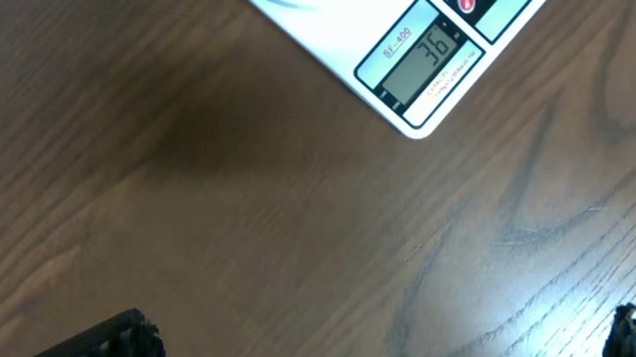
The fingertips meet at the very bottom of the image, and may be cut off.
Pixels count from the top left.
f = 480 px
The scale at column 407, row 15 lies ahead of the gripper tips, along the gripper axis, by 24.1 centimetres.
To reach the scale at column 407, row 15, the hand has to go right.
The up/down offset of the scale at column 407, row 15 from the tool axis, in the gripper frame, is 3.4 centimetres up.
